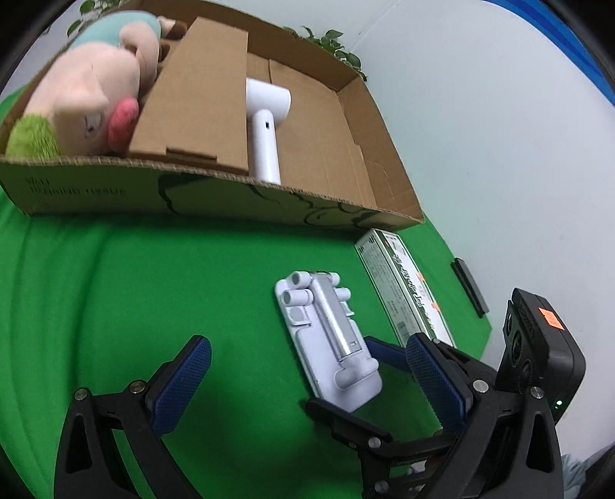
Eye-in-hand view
What's the depth of point (x=162, y=128) in this frame?
Options: 4 in | 6 in | 3 in
4 in
Tell me if point (x=185, y=151) is beyond 8 in from the camera.
Options: Yes | No
No
What's the depth to point (x=306, y=259)?
Options: 9 in | 19 in
9 in
6.4 in — is point (x=306, y=106) closer than that to the camera?
Options: No | Yes
No
I'd like the distance from the camera to point (x=458, y=377).
Options: 1 in | 3 in
3 in
